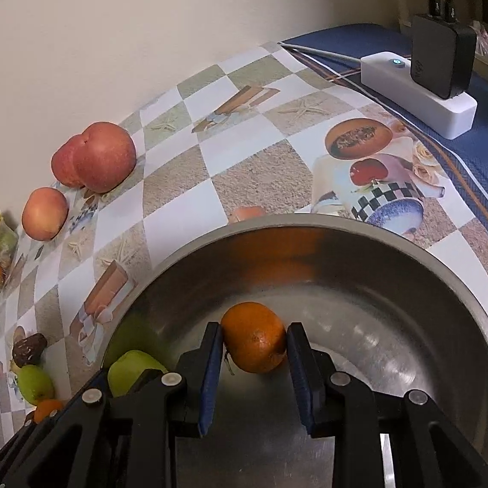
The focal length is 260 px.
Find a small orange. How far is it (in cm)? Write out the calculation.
Location: (254, 332)
Opposite edges: (248, 301), (260, 372)
Size in the image = √((260 − 248)² + (372 − 301)²) = 72 px
Actual size ≈ 3.5 cm
Distance = focal length × actual size / size in the image = 260 × 3.5 / 72 = 12.6 cm
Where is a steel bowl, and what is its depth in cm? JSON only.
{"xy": [399, 323], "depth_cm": 11.8}
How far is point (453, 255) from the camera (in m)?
0.121
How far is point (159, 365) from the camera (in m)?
0.137
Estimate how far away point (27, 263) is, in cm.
29.4
